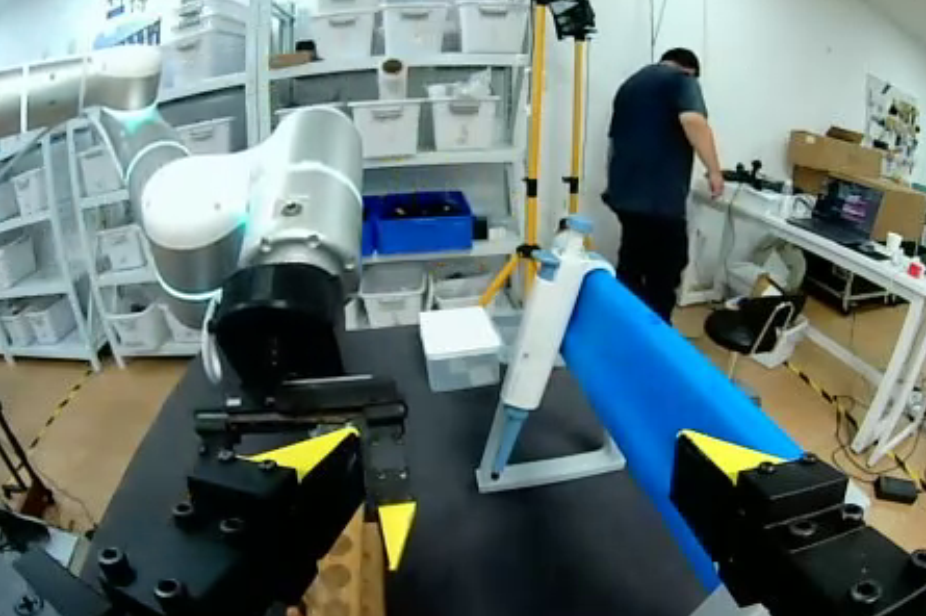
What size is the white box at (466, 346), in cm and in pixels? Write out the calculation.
Physical size: about 10.5 cm
Edge pixels: (425, 353), (501, 342)
Size in pixels = sqrt((501 - 425)^2 + (353 - 342)^2) = 77 px
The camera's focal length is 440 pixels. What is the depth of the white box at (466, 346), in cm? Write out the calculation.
Depth = focal length * physical size / size in pixels = 440 * 10.5 / 77 = 60.0 cm
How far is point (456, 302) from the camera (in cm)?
207.9
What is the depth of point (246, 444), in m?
0.457
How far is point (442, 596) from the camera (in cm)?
30.6
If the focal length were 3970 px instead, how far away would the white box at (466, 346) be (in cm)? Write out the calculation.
Depth = focal length * physical size / size in pixels = 3970 * 10.5 / 77 = 541.4 cm
